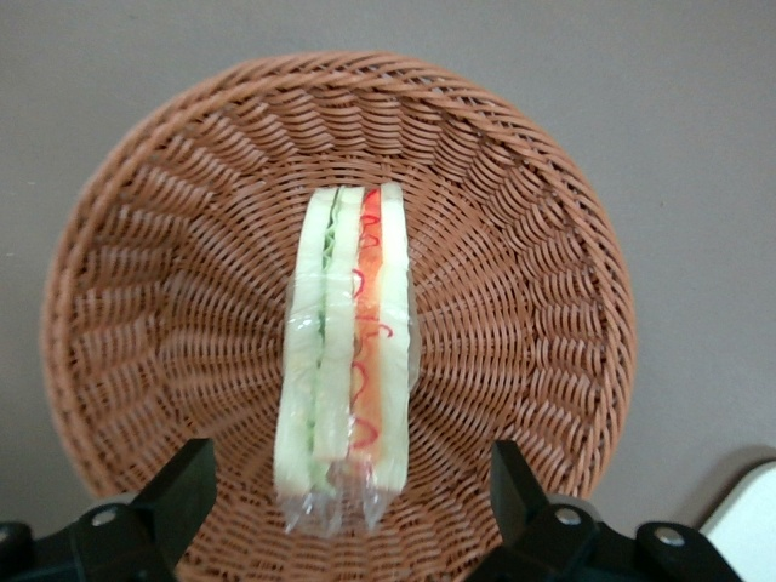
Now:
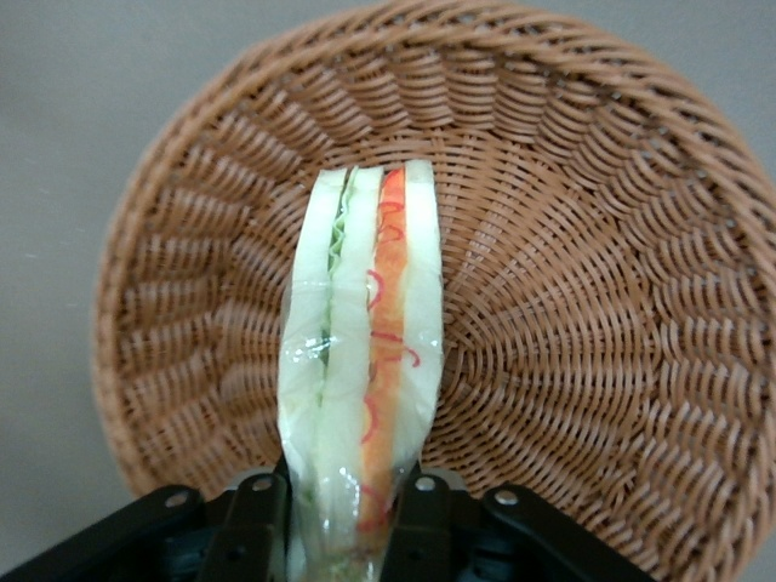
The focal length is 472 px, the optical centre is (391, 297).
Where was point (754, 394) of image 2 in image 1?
[591, 397]
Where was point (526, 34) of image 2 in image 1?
[468, 103]
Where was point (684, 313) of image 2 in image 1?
[554, 333]
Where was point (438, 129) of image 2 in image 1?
[387, 156]
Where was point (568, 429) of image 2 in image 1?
[457, 416]
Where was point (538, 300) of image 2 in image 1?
[448, 308]
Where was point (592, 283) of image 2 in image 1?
[491, 300]
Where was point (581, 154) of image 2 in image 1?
[496, 199]
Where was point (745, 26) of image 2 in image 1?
[621, 126]
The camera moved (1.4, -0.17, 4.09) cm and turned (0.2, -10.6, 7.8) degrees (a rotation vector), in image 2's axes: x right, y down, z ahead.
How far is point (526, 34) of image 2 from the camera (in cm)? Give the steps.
Match in image 1: (468, 103)
Lens distortion: small
Without the rotation = (468, 103) rotated by (-0.2, 10.6, -7.8) degrees = (532, 81)
Disparity in y = 81 − 34 = 47 px
Pixels from centre = 81 − 297 = -216 px
Depth = (focal length × move down − pixels from centre × move ahead) / disparity = (472 × (-0.17) − (-216) × 4.09) / 47 = (-80.24 − (-883.44)) / 47 = 803.2 / 47 = 17.1 cm
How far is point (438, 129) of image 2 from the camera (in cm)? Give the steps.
Match in image 1: (387, 156)
Lens distortion: small
Without the rotation = (387, 156) rotated by (-0.2, 10.6, -7.8) degrees = (455, 152)
Disparity in y = 152 − 129 = 23 px
Pixels from centre = 152 − 297 = -145 px
Depth = (focal length × move down − pixels from centre × move ahead) / disparity = (472 × (-0.17) − (-145) × 4.09) / 23 = (-80.24 − (-593.05)) / 23 = 512.81 / 23 = 22.3 cm
